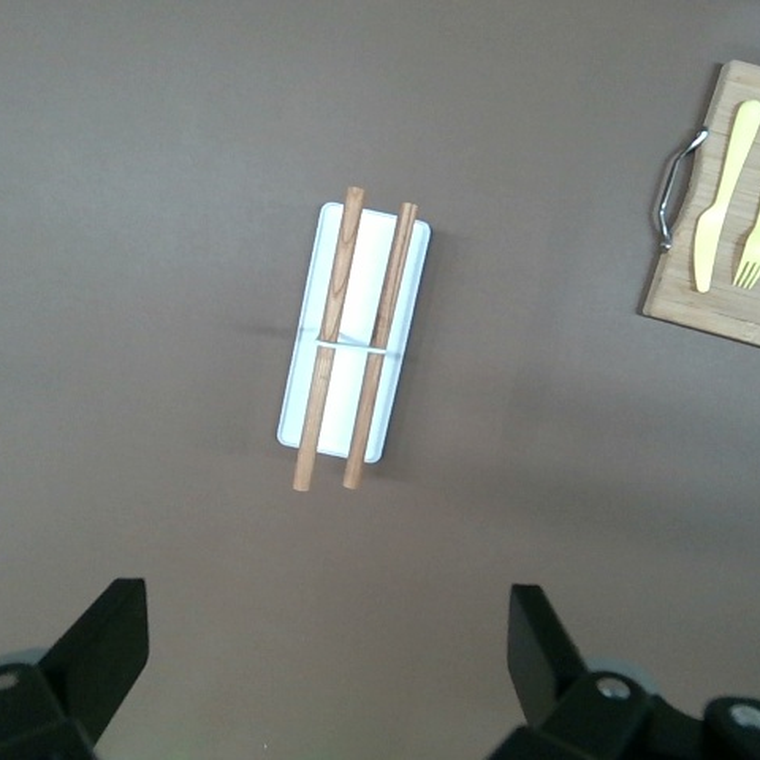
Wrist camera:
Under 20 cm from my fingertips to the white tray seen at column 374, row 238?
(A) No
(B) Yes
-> (A) No
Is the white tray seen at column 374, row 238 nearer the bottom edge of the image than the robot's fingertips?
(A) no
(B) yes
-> (A) no
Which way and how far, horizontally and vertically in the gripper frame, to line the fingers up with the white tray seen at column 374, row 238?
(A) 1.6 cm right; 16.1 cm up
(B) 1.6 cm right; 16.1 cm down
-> (A) 1.6 cm right; 16.1 cm up
